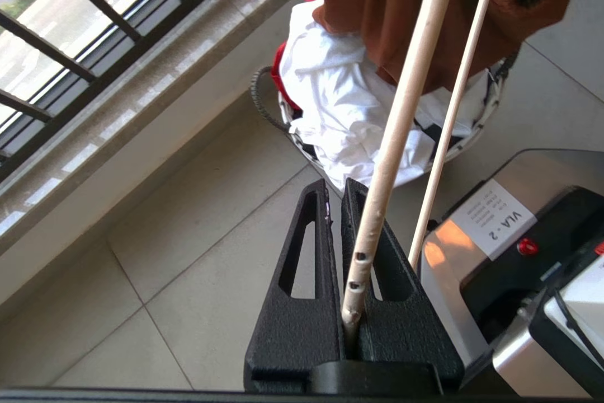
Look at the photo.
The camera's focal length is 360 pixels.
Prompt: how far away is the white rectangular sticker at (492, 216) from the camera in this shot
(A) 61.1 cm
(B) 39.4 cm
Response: A

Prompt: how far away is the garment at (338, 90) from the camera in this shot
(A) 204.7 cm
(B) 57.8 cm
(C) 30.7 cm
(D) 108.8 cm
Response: B

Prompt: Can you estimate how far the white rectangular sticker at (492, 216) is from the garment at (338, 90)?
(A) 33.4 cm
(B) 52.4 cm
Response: A

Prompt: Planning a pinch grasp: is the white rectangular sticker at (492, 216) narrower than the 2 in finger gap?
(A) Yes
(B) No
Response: B

